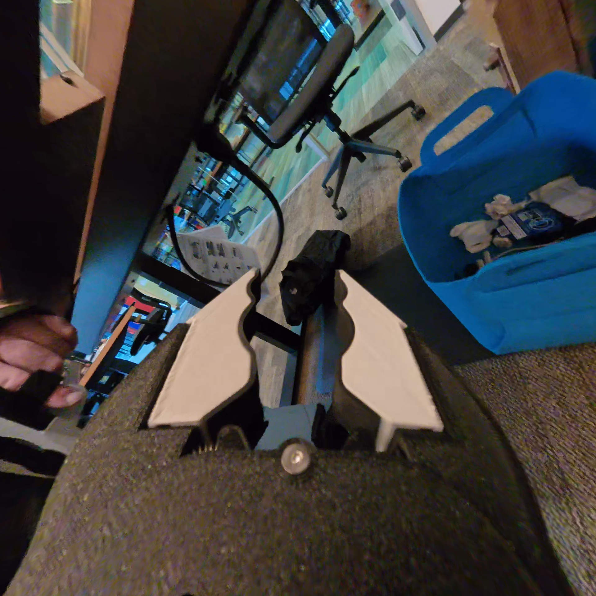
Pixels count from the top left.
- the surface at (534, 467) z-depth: 425 millimeters.
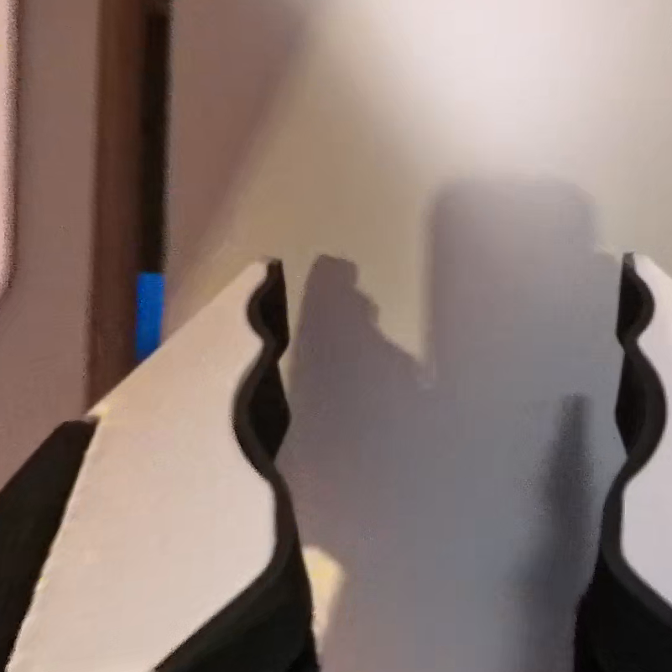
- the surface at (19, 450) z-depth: 208 millimeters.
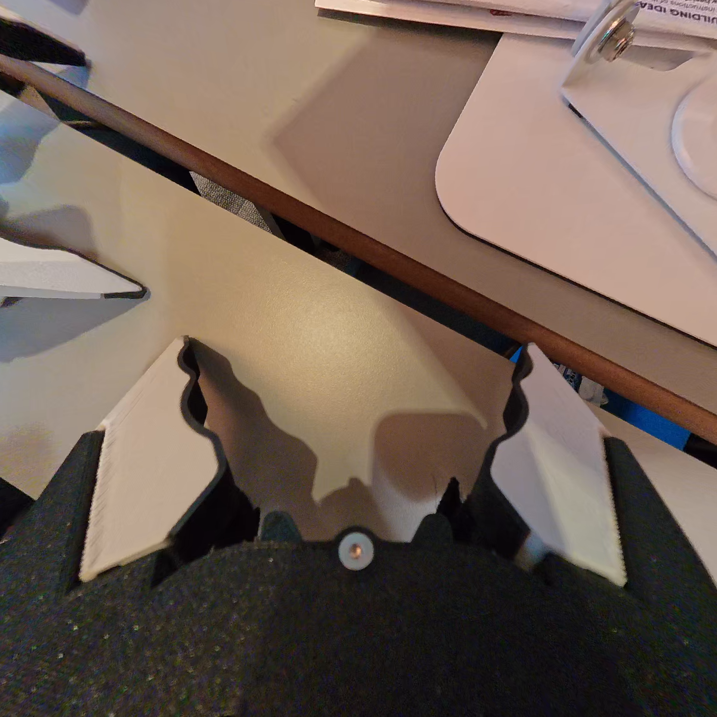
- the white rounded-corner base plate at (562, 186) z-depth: 135 millimeters.
